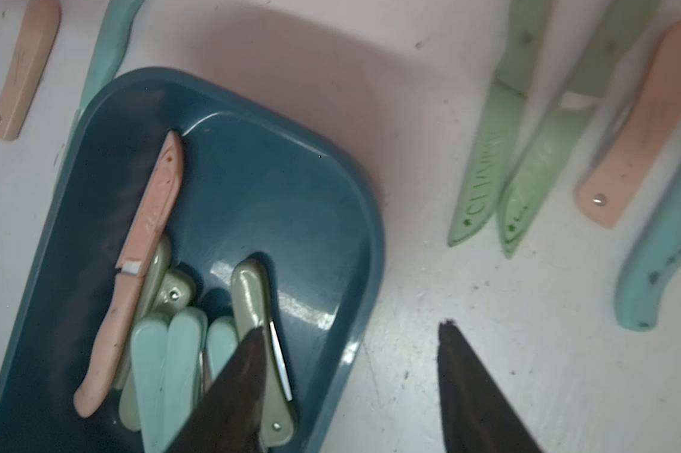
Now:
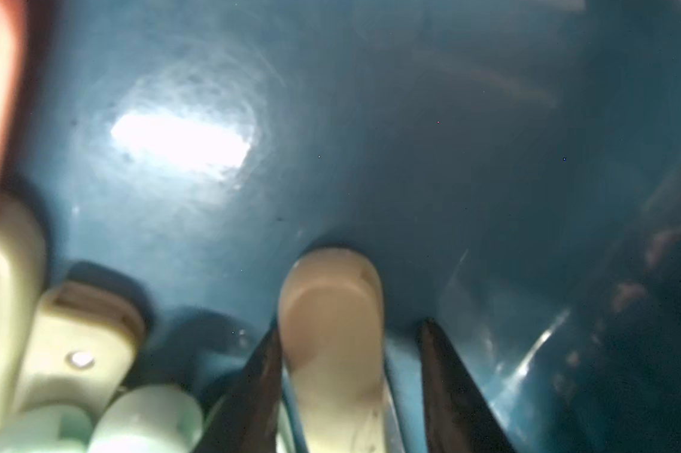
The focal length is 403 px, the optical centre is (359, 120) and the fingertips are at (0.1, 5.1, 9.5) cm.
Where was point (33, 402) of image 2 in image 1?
[155, 311]
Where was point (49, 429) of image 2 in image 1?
[158, 318]
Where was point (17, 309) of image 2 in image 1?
[159, 273]
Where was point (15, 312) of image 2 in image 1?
[159, 274]
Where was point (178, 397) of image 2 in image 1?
[202, 312]
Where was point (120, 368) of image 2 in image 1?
[186, 299]
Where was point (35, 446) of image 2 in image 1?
[153, 321]
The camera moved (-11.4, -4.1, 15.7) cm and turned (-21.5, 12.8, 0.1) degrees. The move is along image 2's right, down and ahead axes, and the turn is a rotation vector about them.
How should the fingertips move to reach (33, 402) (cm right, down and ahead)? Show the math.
Match in image 1: (155, 311)
Lens distortion: small
Without the rotation = (155, 311) rotated by (21.5, -12.8, -0.1) degrees = (56, 161)
Shift in y = 161 - 402 = -241 px
Pixels from centre = 161 - 120 = 41 px
Depth = (focal length * move down - pixels from centre * move ahead) / shift = (403 * (-4.1) - 41 * 15.7) / (-241) = (-1652.3 - 643.7) / (-241) = -2296 / (-241) = 9.5 cm
Right of the camera: about -7.7 cm
Down from the camera: about 6.2 cm
Offset = (right, down, depth) - fingertips = (-7.7, 6.2, 9.5) - (0.1, 5.1, 9.5) = (-7.8, 1.1, 0.0) cm
Would the fingertips close on that exact spot? no
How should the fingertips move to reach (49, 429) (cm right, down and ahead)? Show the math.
Match in image 1: (158, 318)
Lens distortion: small
Without the rotation = (158, 318) rotated by (21.5, -12.8, -0.1) degrees = (61, 168)
Shift in y = 168 - 429 = -261 px
Pixels from centre = 168 - 120 = 48 px
Depth = (focal length * move down - pixels from centre * move ahead) / shift = (403 * (-4.1) - 48 * 15.7) / (-261) = (-1652.3 - 753.6) / (-261) = -2405.9 / (-261) = 9.2 cm
Right of the camera: about -7.1 cm
Down from the camera: about 6.6 cm
Offset = (right, down, depth) - fingertips = (-7.1, 6.6, 9.2) - (0.1, 5.1, 9.5) = (-7.2, 1.5, -0.3) cm
Would the fingertips close on that exact spot? no
